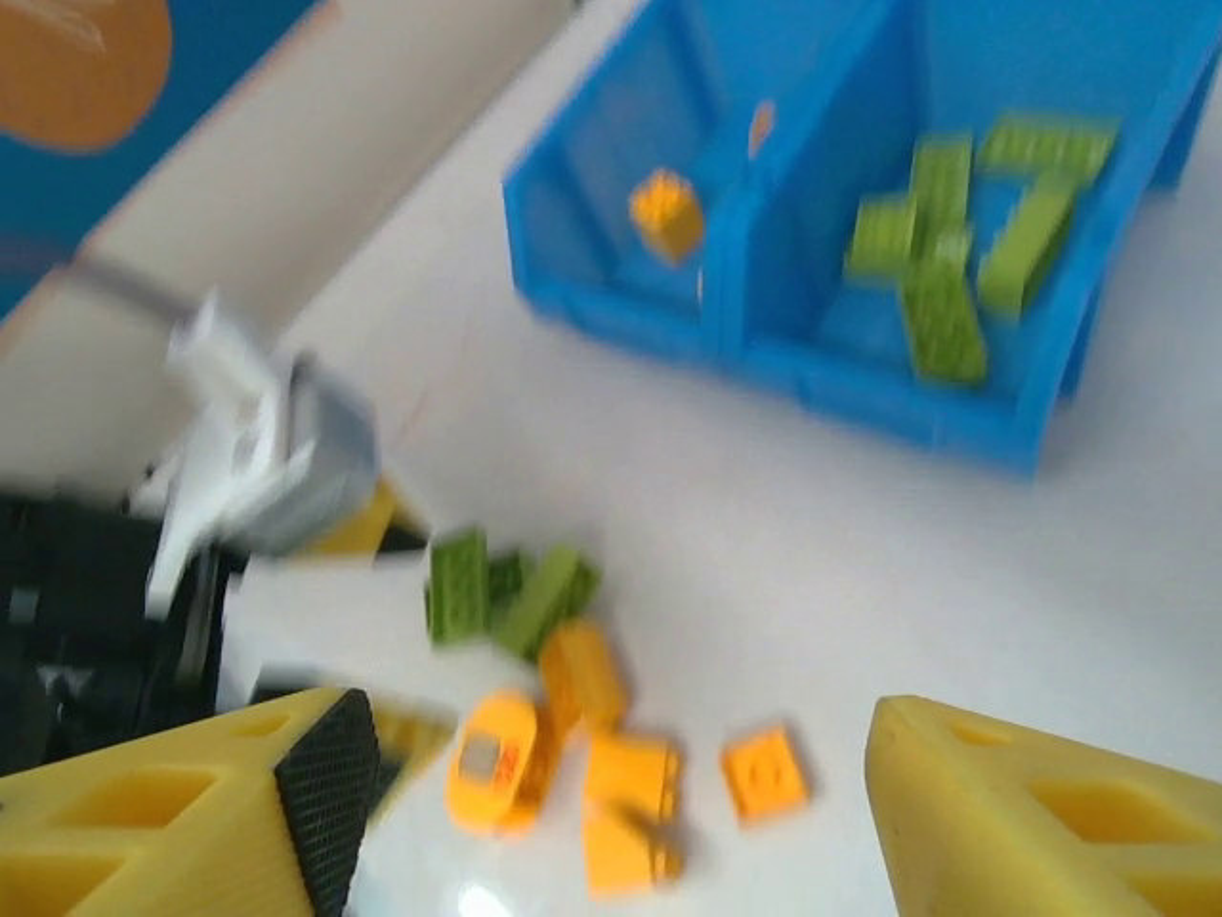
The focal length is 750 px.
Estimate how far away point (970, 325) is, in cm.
37.0
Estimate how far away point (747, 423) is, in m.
0.424
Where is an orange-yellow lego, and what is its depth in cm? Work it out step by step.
Pixel: (669, 218)
Opposite edges: (648, 179), (690, 252)
Size in the image = √((690 − 648)² + (252 − 179)²) = 84 px
True size ≈ 5.4 cm
Distance = focal length × true size / size in the image = 750 × 5.4 / 84 = 48.2 cm
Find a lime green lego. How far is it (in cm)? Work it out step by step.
Pixel: (1016, 266)
Opposite edges: (990, 311), (1064, 181)
Size in the image = √((1064 − 990)² + (311 − 181)²) = 150 px
True size ≈ 8.0 cm
Distance = focal length × true size / size in the image = 750 × 8.0 / 150 = 40.0 cm
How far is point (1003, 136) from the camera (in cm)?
42.7
